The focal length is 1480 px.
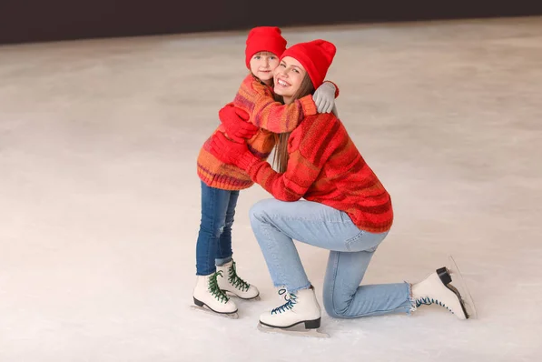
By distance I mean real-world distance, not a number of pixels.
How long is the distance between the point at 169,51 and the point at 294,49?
10377 mm

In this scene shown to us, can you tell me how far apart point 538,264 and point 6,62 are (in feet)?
30.1

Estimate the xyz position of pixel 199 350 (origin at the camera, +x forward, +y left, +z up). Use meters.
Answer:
(4.51, 0.22, -0.52)

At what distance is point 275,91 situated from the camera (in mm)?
4275

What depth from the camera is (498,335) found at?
459 cm

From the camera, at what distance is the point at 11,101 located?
10.8 m

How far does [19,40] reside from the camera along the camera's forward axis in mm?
16180

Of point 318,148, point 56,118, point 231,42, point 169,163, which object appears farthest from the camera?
point 231,42

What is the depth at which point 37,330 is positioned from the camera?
4794 mm

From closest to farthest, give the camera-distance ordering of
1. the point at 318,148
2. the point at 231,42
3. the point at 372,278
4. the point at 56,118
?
the point at 318,148 < the point at 372,278 < the point at 56,118 < the point at 231,42

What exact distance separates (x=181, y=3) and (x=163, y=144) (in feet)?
27.9

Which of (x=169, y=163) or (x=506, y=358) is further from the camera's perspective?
(x=169, y=163)

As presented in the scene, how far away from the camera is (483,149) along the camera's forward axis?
813 centimetres

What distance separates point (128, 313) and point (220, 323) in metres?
0.35

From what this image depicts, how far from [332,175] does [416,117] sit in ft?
17.2

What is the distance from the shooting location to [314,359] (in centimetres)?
438

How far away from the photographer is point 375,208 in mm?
4386

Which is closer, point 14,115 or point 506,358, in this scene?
point 506,358

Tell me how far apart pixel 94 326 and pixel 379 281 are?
1.08 metres

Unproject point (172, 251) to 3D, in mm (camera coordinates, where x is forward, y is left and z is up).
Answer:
(5813, 385, -276)

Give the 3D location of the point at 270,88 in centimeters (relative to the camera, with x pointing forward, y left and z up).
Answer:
(444, 0, 28)

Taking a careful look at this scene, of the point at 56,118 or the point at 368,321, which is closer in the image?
the point at 368,321

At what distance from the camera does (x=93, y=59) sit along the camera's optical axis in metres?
13.9
